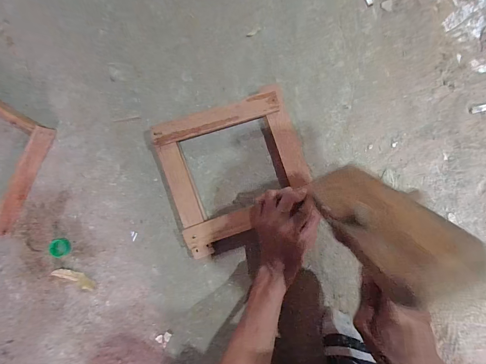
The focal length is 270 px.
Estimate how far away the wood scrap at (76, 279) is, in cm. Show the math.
Edge pixels: (53, 270), (94, 288)
True size ≈ 8.0 cm
Size in the image = √((94 - 53)² + (288 - 270)²) = 45 px
Distance = focal length · true size / size in the image = 270 · 8.0 / 45 = 48.0 cm
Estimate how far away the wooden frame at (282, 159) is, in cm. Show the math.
Edge pixels: (169, 194), (301, 147)
True size ≈ 22.8 cm
Size in the image = √((301 - 169)² + (194 - 147)²) = 140 px
Distance = focal length · true size / size in the image = 270 · 22.8 / 140 = 44.0 cm
